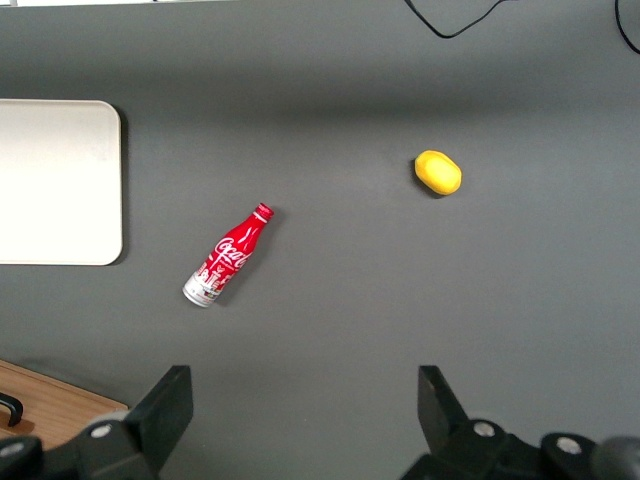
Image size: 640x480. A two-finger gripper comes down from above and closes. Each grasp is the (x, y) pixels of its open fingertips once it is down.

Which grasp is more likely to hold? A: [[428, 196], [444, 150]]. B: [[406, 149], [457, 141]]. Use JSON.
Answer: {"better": "A", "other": "misses"}

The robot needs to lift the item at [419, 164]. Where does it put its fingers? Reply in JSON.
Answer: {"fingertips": [[422, 191], [450, 155]]}

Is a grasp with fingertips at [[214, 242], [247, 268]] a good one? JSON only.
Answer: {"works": true}

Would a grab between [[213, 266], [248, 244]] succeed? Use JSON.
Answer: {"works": false, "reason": "too_narrow"}

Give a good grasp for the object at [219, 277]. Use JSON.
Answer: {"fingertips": [[214, 240], [249, 268]]}

